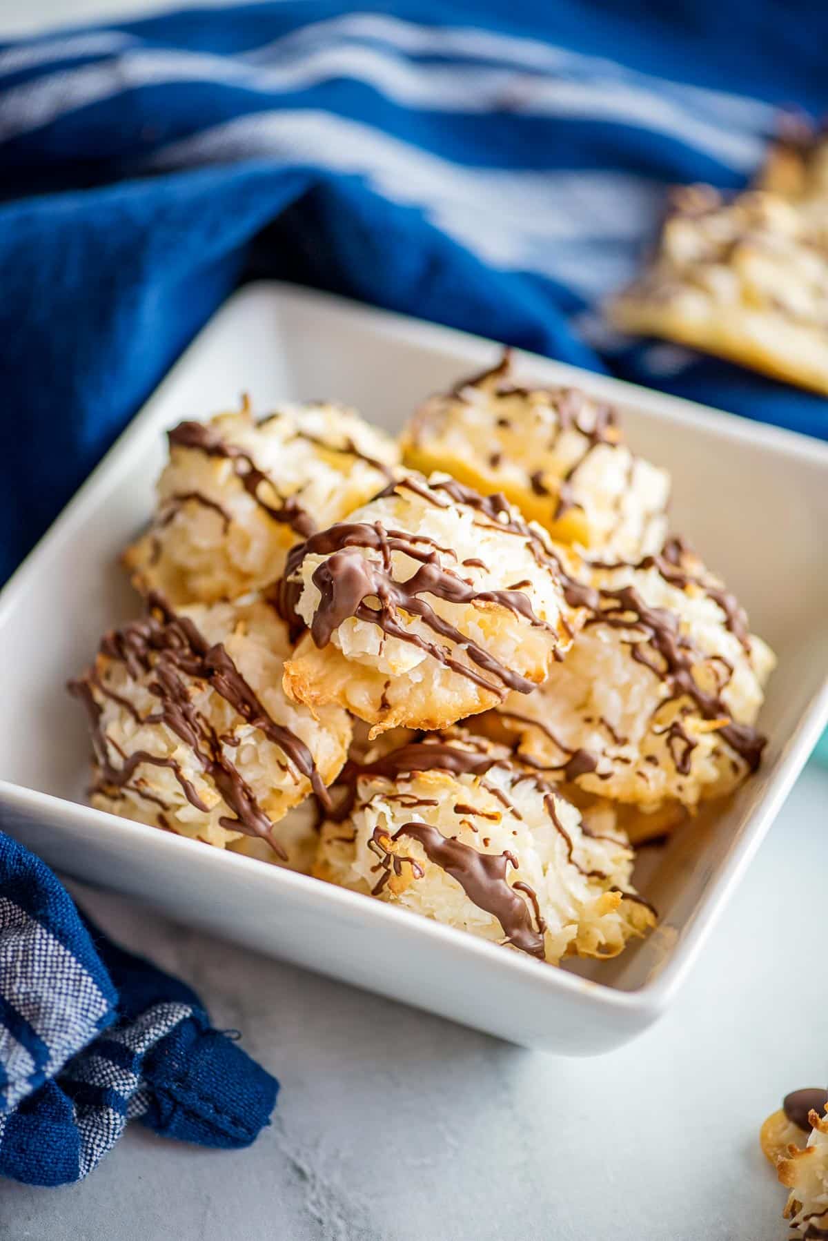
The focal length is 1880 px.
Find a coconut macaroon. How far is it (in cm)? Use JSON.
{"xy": [483, 852], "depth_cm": 28.8}
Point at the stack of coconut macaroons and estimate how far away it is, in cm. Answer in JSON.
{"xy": [428, 660], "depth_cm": 28.5}
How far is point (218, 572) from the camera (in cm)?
32.8
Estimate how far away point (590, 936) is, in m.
0.29
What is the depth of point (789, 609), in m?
0.36
